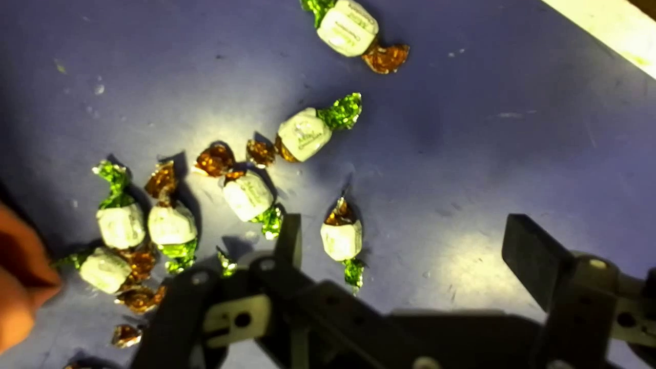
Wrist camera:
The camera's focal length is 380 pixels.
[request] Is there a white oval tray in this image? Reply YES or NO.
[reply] NO
[request] Point to a blue table, then give the depth in m. Don't guess: give 'N/A' if it isn't shown.
[reply] column 451, row 154, 0.198 meters
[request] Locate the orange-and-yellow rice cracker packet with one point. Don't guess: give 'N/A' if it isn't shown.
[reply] N/A
